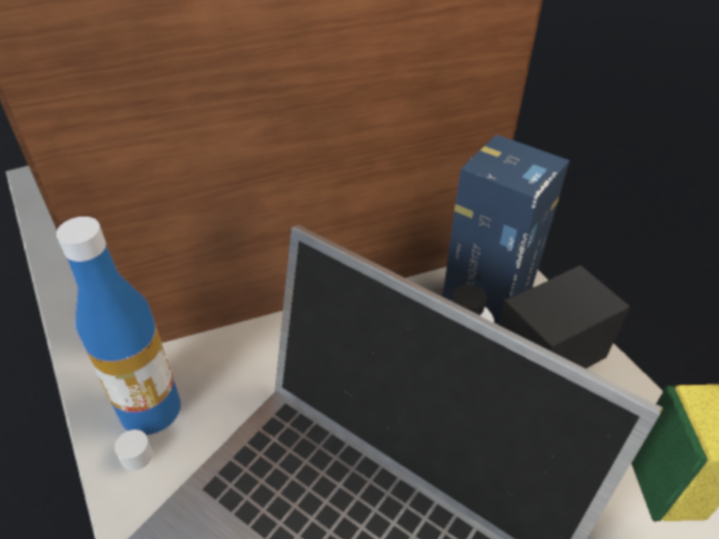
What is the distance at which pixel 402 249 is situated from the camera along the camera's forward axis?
2.376 feet

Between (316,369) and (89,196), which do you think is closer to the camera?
(89,196)

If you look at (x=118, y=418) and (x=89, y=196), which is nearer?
(x=89, y=196)

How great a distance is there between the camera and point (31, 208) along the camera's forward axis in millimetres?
847

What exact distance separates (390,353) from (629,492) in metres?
0.254

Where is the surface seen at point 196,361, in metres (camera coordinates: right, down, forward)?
(-0.171, 0.097, 0.668)

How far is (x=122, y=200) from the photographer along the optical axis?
1.814 ft

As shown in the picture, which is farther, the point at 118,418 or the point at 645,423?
the point at 118,418

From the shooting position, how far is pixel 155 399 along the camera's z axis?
577 mm

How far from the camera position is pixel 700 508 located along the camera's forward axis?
0.449m

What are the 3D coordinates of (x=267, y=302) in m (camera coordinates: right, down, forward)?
(-0.100, 0.036, 0.702)

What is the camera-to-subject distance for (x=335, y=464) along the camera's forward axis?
1.872 feet

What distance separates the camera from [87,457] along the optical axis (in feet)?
1.925

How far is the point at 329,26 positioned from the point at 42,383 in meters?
1.184

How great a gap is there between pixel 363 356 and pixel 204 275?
20.2 cm

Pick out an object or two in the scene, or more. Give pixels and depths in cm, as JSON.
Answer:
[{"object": "box", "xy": [502, 220], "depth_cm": 58.7}, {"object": "cap", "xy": [134, 450], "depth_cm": 56.8}, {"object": "laptop", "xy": [393, 462], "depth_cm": 56.8}, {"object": "sponge", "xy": [694, 454], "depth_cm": 40.8}]

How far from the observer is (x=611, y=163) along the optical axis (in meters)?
1.992

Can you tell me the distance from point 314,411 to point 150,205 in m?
0.241
